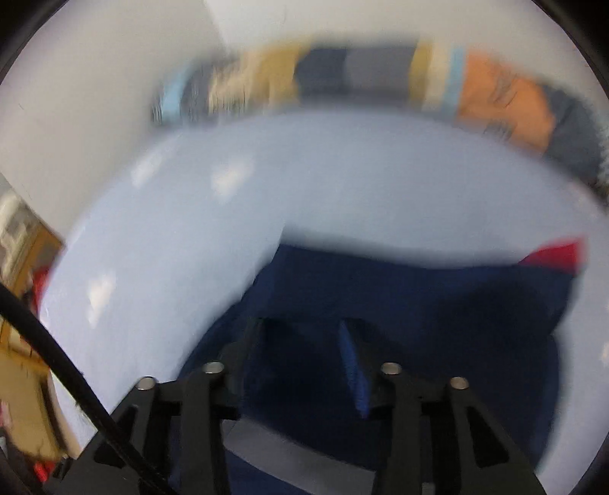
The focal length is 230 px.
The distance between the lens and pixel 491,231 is 0.159 m.
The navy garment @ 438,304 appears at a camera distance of 0.130 m.
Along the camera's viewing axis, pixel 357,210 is 0.207 m out.
